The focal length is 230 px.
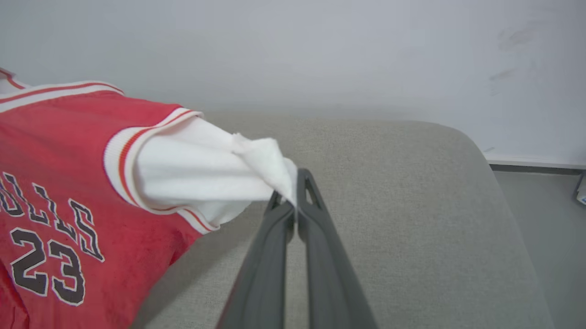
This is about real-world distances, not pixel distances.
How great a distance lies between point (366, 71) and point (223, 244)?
1.530ft

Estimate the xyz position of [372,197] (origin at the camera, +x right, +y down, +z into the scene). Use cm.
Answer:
(11.9, 5.3, 32.9)

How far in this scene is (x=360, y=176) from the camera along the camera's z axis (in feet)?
1.149

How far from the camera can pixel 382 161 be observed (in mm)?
367

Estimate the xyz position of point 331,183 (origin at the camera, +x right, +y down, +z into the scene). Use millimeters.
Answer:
(60, 33, 344)

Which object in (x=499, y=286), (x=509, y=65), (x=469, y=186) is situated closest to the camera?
(x=499, y=286)

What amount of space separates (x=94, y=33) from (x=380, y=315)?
2.470 feet

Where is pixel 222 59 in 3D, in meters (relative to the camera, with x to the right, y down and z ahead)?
(-0.160, -0.235, 0.512)

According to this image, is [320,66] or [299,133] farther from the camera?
[320,66]

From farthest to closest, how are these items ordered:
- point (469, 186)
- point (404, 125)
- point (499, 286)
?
point (404, 125)
point (469, 186)
point (499, 286)

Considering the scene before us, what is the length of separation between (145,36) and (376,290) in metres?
0.641

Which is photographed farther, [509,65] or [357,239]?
[509,65]

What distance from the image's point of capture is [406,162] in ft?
1.197

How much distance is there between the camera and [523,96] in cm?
52.8

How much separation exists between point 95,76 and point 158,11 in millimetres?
300

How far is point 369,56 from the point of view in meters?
0.483

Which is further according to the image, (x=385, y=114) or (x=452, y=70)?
(x=385, y=114)

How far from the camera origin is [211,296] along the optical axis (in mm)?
263

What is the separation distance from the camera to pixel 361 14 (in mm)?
420

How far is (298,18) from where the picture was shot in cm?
43.2

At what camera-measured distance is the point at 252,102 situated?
1.985ft

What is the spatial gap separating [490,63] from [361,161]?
0.402 meters

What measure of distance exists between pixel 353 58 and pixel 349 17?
0.085 metres
